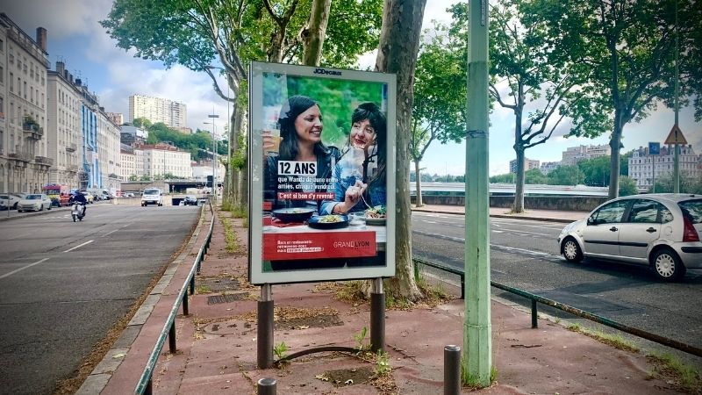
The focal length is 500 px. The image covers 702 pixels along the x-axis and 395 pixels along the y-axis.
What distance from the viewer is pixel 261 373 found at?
436 cm

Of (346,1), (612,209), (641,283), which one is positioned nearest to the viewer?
(641,283)

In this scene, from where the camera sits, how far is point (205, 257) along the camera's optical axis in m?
12.2

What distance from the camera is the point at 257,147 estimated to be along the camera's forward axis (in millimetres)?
4320

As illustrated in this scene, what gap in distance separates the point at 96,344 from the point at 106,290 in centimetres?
320

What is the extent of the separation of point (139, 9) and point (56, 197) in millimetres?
31579

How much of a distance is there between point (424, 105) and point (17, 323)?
3703 cm

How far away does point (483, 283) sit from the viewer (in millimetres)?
3992

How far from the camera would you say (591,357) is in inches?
187

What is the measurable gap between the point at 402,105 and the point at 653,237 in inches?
222

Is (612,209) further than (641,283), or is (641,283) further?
(612,209)

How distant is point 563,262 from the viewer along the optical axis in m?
11.1

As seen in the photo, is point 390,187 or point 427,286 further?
point 427,286

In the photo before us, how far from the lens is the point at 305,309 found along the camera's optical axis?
6781mm

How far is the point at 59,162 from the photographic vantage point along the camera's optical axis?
70.6 ft

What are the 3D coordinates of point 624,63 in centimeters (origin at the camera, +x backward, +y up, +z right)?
(-2461, 665, 1359)

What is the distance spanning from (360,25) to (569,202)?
19.0 meters

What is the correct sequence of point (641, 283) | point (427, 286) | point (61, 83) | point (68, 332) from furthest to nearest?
point (61, 83) → point (641, 283) → point (427, 286) → point (68, 332)

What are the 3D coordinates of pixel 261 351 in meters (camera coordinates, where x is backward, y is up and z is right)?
(-4.46, -1.39, -0.81)

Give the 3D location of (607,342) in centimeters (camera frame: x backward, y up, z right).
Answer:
(-524, -154, 272)

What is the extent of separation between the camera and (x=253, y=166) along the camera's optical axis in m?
4.29

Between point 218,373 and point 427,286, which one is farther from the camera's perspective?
point 427,286

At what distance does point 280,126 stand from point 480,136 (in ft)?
5.66
